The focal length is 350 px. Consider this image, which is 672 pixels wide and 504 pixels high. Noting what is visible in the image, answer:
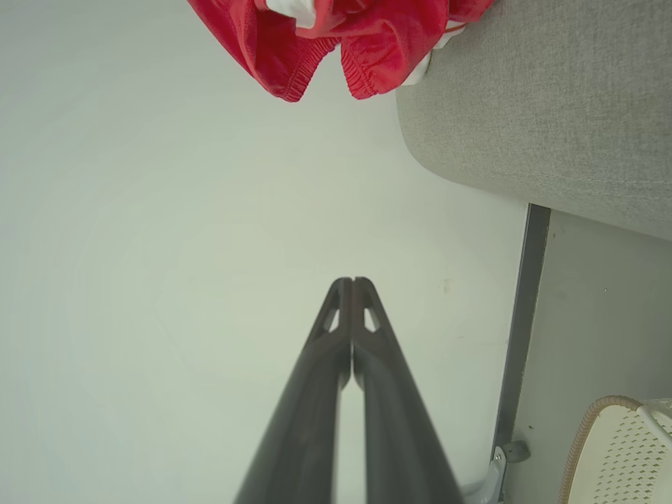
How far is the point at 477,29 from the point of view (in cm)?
22.0

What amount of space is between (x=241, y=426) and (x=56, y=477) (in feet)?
1.441

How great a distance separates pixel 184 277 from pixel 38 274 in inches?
9.37

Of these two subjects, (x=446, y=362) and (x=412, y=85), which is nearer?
(x=412, y=85)

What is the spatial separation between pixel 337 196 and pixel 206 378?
1.498 ft

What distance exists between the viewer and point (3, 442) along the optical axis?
2.343ft

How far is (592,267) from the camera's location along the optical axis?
0.555m

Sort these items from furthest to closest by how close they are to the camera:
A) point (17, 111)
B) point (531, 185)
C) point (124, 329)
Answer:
1. point (124, 329)
2. point (17, 111)
3. point (531, 185)

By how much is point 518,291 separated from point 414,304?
23.1 centimetres

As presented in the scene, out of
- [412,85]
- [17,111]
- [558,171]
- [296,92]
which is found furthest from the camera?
[17,111]

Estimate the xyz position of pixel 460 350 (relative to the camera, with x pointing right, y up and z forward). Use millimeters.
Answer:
(283, -222, 740)

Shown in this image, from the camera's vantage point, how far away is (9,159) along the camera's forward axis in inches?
21.70

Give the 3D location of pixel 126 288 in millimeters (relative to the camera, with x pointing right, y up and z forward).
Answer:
(-372, -66, 635)

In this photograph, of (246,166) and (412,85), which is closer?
(412,85)

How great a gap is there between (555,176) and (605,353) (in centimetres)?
52.0

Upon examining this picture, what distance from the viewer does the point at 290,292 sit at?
66.5 cm

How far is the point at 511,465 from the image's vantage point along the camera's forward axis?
83.2 cm

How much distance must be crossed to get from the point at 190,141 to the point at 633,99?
570 millimetres

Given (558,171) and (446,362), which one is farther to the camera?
(446,362)

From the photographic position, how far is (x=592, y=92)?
146 mm

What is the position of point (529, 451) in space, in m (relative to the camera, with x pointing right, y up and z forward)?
(0.473, -0.490, 0.756)

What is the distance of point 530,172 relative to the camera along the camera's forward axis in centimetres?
21.8

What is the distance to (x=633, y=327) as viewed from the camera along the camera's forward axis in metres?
0.474
